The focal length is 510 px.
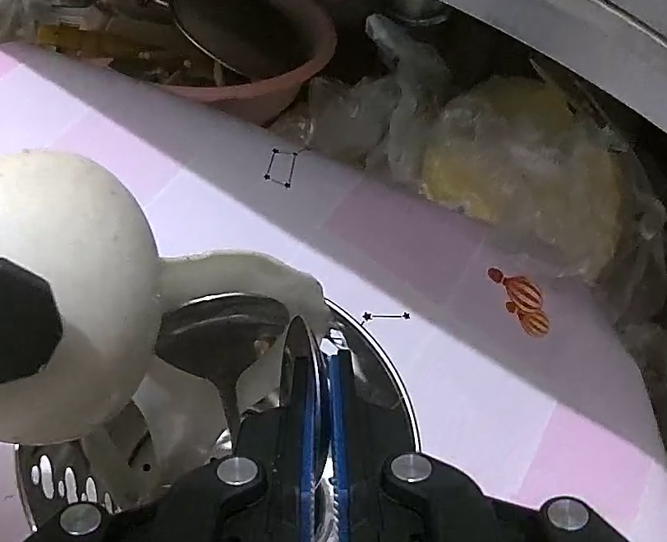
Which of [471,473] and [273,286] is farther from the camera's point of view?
[471,473]

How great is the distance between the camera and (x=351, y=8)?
0.584 metres

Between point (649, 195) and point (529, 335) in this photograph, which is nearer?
point (529, 335)

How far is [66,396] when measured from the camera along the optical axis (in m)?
0.075

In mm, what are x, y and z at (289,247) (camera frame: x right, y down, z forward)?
(-29, -16, 329)

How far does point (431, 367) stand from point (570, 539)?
25.3 cm

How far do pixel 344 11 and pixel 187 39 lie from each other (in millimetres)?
215

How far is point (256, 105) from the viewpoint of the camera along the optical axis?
1.483 ft

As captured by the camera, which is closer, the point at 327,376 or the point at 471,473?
the point at 327,376

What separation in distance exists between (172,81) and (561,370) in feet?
1.453

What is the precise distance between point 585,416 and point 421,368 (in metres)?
0.128

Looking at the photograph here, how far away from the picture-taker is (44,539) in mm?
59

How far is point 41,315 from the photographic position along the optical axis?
0.064m

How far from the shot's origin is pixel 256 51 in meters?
0.486

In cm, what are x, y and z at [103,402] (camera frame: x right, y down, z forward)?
(-4.0, 2.3, 8.0)

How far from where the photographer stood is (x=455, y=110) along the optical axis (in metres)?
0.353

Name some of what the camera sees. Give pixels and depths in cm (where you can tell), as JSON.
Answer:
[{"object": "thin metal utensil", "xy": [304, 355], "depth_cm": 11.5}, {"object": "pink table", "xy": [489, 413], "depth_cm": 30.3}, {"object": "steel ladle", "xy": [226, 331]}, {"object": "holder", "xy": [382, 363]}, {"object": "white ladle", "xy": [66, 233], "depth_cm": 7.1}]

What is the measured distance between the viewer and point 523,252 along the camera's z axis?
1.191ft
